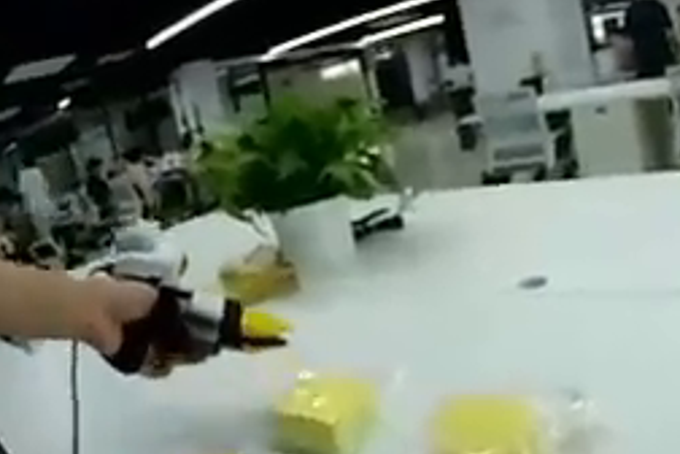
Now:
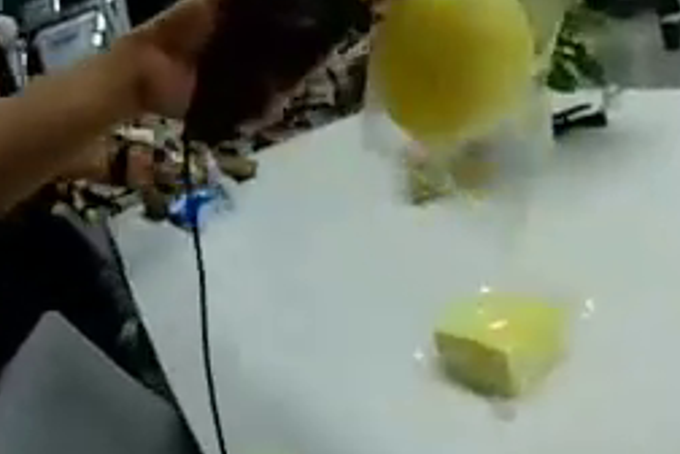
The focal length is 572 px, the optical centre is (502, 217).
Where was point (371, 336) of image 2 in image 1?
[207, 427]
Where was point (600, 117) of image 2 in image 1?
[397, 220]
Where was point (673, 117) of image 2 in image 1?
[467, 214]
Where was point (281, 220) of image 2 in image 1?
hidden
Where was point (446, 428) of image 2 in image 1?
out of view
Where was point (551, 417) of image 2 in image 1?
out of view
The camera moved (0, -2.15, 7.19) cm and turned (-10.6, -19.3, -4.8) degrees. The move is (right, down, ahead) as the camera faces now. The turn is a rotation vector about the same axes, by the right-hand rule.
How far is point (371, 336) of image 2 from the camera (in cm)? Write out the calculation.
In image 1: (207, 427)
Lens distortion: too large to triangulate
Depth by eye ≈ 54.7 cm
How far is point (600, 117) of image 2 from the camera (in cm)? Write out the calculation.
In image 1: (397, 220)
Lens distortion: small
With the camera's turn undone = (397, 220) rotated by (10.6, 19.3, 4.8) degrees = (596, 112)
Disparity in y = 112 - 117 = -5 px, too small to triangulate
Depth by eye ≈ 108.1 cm
